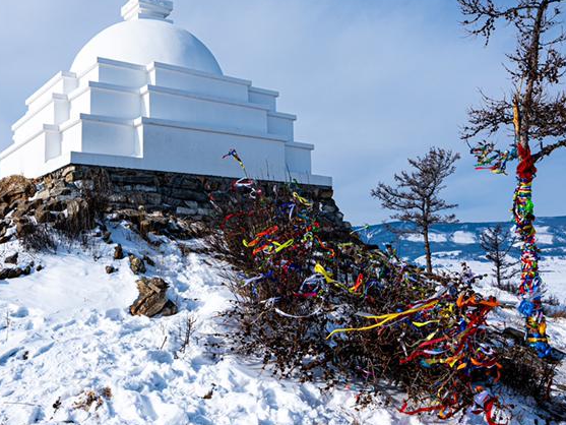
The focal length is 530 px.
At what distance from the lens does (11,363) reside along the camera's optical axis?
5.10 m

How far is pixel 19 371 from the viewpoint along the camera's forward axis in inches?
195

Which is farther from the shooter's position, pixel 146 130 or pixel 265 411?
pixel 146 130

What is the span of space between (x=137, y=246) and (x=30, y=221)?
1.93m

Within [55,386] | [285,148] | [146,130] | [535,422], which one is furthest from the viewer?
[285,148]

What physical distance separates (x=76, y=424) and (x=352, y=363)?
2.73 m

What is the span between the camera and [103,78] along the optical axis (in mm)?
12947

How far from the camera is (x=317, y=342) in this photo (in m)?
5.66

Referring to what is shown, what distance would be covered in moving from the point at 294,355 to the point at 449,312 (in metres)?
1.52

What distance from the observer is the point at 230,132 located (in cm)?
1329

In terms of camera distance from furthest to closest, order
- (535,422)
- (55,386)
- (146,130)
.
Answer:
(146,130), (535,422), (55,386)

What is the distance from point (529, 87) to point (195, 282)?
5.24 metres

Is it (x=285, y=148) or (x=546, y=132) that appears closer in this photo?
(x=546, y=132)

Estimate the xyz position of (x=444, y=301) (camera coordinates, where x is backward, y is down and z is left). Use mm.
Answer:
(-5171, 810, -1403)

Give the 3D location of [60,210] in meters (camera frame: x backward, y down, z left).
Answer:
(-9.10, -0.02, 4.06)

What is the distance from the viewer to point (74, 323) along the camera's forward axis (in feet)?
19.7

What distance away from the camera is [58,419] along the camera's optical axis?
4218 mm

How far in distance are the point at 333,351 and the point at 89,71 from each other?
417 inches

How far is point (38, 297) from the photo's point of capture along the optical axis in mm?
6547

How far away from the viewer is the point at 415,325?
5.30 metres

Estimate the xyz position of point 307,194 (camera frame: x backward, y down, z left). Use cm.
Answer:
(-1366, -44, -48)

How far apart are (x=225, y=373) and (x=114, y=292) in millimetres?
2471

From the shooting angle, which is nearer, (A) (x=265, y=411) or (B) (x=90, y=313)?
(A) (x=265, y=411)
